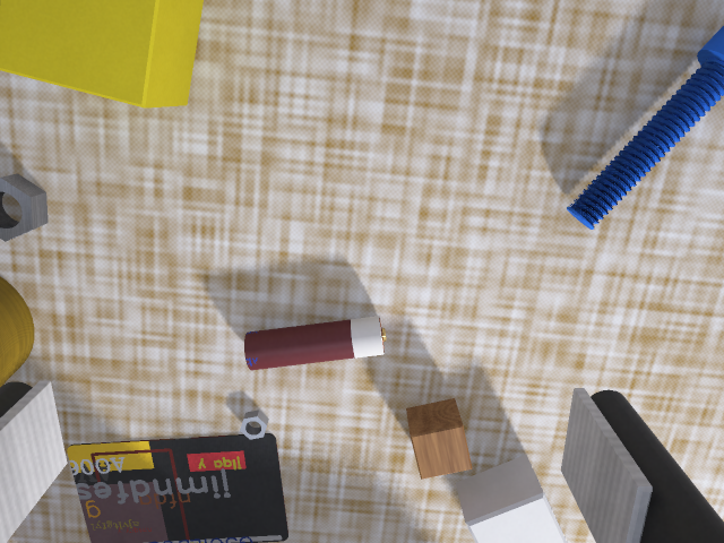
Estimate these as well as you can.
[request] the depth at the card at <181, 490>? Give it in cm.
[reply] about 23.4 cm
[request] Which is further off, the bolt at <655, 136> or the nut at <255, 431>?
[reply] the nut
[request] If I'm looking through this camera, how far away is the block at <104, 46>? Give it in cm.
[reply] about 14.6 cm
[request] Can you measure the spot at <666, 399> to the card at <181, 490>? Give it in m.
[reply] about 0.202 m
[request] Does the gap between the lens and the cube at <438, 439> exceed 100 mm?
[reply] yep
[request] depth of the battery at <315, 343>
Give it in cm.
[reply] about 20.0 cm
